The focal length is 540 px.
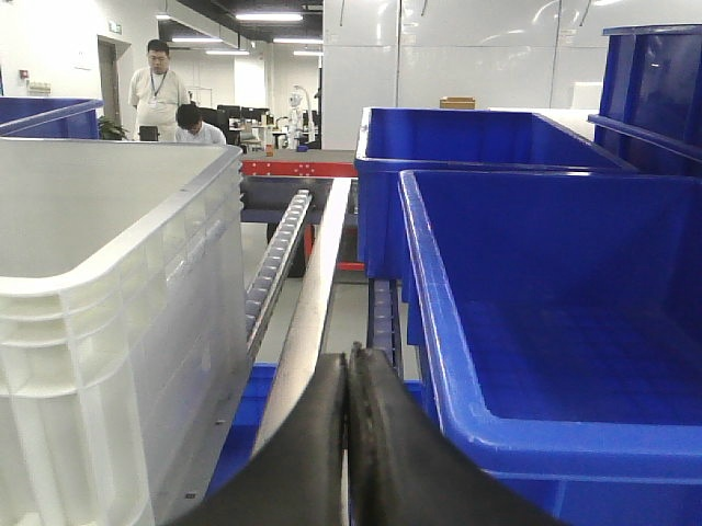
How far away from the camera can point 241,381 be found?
499 millimetres

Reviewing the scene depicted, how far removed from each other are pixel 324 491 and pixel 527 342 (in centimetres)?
55.9

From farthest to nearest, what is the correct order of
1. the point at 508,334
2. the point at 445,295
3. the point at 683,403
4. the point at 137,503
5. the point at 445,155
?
the point at 445,155 → the point at 508,334 → the point at 683,403 → the point at 445,295 → the point at 137,503

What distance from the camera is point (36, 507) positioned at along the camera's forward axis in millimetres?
261

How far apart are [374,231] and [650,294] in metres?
0.339

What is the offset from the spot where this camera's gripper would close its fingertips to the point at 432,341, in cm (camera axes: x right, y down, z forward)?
(4.1, 1.9, 16.0)

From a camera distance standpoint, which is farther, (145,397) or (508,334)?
(508,334)

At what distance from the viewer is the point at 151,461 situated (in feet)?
1.036

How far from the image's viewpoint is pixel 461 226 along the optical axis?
65.3 centimetres

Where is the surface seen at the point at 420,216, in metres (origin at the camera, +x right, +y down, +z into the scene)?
(0.063, -0.026, 0.497)

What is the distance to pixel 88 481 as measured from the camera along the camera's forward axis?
26.0 centimetres

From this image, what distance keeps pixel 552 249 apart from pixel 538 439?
1.595ft

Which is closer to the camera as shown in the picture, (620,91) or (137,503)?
(137,503)

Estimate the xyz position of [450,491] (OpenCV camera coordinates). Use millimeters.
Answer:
(13, 32, 70)

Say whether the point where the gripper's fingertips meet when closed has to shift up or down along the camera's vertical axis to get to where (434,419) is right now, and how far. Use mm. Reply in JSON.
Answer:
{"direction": "down", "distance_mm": 53}

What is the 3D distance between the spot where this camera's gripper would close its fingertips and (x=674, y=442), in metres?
0.154

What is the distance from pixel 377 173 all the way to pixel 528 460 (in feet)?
1.698

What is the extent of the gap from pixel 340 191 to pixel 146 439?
811 millimetres

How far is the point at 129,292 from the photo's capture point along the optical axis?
264 mm

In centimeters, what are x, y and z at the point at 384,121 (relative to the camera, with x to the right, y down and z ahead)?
(6.4, -24.7, 108.1)

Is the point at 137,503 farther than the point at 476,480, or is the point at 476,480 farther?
the point at 137,503

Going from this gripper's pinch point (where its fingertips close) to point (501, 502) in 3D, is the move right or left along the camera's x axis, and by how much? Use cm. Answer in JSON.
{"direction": "right", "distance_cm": 1.8}

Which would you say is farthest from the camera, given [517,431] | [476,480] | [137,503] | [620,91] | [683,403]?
[620,91]

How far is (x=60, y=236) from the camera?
51.3 centimetres

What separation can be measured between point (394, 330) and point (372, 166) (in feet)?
0.689

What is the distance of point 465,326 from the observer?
619 millimetres

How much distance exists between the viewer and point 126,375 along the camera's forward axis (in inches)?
10.44
